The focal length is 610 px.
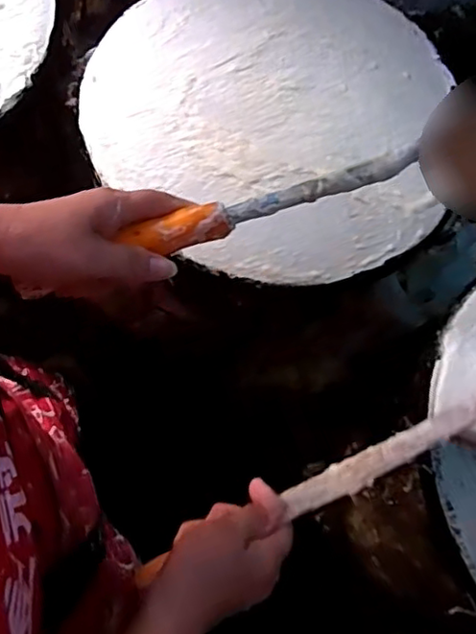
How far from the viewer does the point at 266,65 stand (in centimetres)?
61.2

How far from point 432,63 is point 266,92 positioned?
18.1 centimetres

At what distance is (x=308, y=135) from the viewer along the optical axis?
0.594m

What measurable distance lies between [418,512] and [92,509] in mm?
296

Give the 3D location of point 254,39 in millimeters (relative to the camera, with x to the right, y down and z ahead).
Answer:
(15, -297, 620)

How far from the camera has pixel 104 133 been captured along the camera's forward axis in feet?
1.870

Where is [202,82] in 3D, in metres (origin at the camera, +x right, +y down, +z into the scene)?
(-0.038, -0.242, 0.593)

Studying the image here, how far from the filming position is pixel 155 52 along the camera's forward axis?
0.599 m

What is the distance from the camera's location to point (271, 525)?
0.491m

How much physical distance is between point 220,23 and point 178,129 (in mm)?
147

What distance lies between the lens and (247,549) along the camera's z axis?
464 millimetres

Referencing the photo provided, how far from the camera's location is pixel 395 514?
0.671 metres

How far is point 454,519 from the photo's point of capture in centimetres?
54.1

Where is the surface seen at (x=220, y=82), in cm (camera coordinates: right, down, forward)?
(-2.0, -24.1, 59.5)

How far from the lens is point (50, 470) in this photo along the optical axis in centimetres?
48.3
